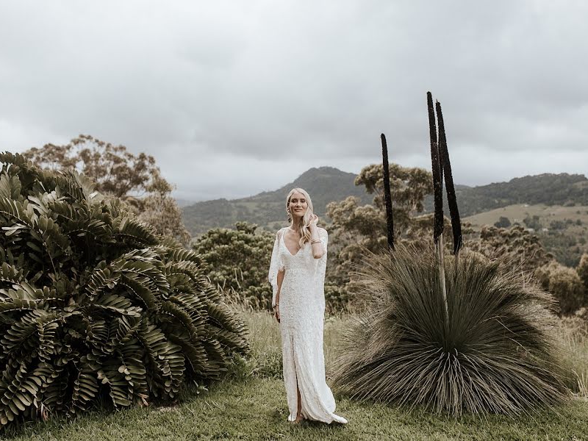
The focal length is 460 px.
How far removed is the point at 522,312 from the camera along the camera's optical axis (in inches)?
190

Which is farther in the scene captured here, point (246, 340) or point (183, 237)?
point (183, 237)

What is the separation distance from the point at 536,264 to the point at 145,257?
25.5m

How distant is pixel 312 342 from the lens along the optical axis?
164 inches

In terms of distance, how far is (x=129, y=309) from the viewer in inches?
179

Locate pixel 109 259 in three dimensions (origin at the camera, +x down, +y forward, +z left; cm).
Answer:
(43, 511, 202)

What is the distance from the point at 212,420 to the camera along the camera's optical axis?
14.3 feet

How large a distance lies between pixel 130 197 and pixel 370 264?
25183 millimetres

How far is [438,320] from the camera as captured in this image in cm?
468

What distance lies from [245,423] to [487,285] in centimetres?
283

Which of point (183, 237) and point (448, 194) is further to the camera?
point (183, 237)

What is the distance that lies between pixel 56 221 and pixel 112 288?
978mm

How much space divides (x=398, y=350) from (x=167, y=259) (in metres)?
2.92

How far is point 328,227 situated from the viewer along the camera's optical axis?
2191 cm

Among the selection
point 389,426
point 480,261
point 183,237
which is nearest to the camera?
point 389,426

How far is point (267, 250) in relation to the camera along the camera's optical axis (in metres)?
13.7

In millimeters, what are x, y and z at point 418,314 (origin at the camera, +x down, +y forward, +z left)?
(985, 4790, -1299)

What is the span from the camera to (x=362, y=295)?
564 cm

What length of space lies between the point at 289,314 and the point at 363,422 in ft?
3.91

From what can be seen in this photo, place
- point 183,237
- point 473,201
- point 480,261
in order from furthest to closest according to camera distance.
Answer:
1. point 473,201
2. point 183,237
3. point 480,261

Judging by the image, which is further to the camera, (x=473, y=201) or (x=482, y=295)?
(x=473, y=201)

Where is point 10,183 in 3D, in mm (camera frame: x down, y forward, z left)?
(-394, 4978, 3010)

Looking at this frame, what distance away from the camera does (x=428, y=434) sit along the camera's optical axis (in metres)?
3.95
